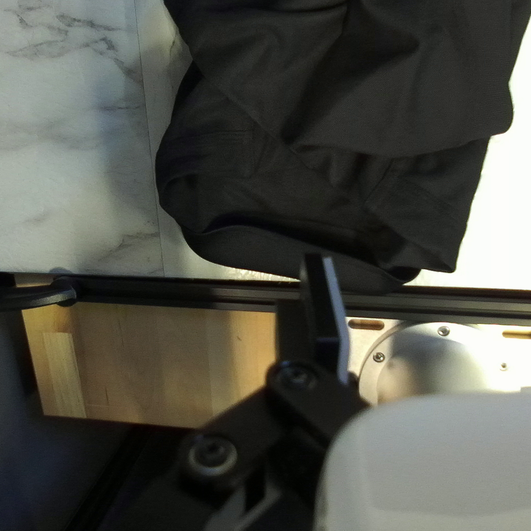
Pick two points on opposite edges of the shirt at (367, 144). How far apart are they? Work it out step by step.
Real span ≈ 21.5 cm
Endpoints: (161, 144), (487, 144)
Apparent span = 487 - 161 = 326 px
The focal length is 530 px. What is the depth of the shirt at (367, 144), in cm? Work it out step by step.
Depth = focal length × real span / apparent span = 530 × 21.5 / 326 = 35.0 cm
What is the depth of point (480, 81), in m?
0.33
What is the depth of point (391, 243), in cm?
35.9
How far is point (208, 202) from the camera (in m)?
0.38
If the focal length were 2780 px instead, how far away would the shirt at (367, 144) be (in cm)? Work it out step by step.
Depth = focal length × real span / apparent span = 2780 × 21.5 / 326 = 183.3 cm
